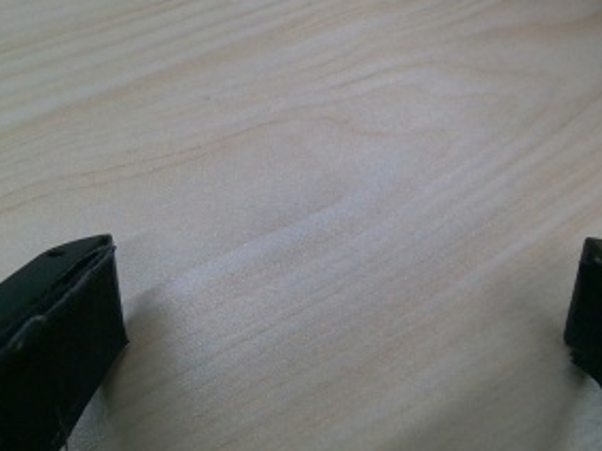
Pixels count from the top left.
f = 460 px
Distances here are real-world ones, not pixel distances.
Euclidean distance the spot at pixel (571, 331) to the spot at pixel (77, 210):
13.9 cm.
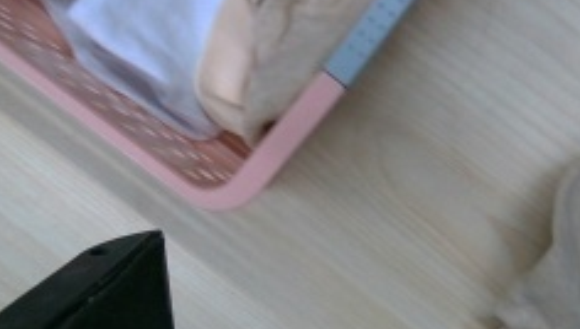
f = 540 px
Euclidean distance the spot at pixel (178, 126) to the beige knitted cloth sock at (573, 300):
21.5 cm.
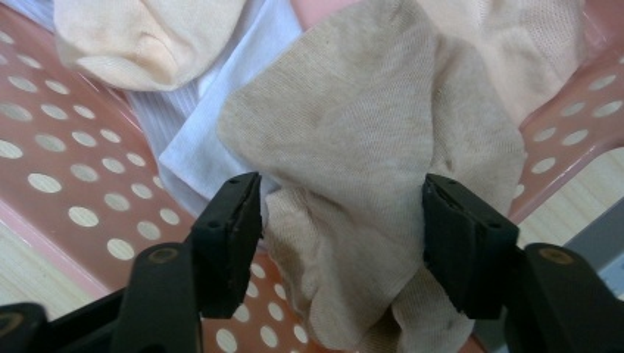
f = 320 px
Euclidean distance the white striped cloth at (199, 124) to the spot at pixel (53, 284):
14.3 cm.
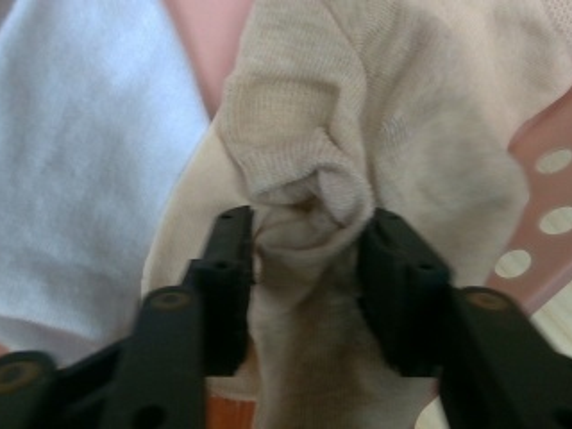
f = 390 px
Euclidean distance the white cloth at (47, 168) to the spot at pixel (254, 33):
6.1 cm.
